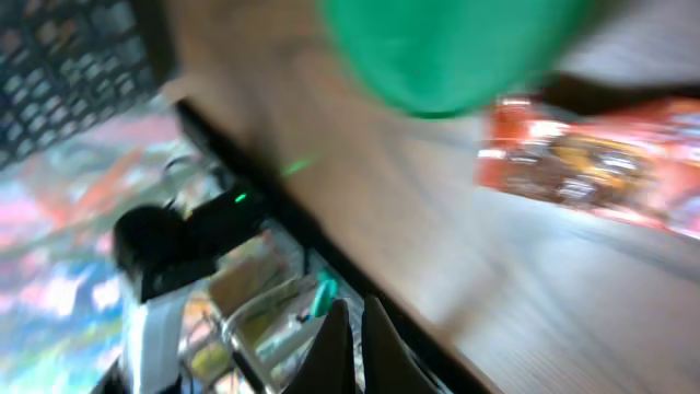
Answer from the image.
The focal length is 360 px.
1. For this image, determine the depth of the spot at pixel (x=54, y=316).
1062 mm
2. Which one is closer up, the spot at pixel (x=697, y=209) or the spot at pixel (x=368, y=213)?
the spot at pixel (x=697, y=209)
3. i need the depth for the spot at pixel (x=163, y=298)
345 mm
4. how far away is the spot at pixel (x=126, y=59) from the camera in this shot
387 mm
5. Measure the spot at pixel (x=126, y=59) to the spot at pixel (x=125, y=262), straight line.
222 mm
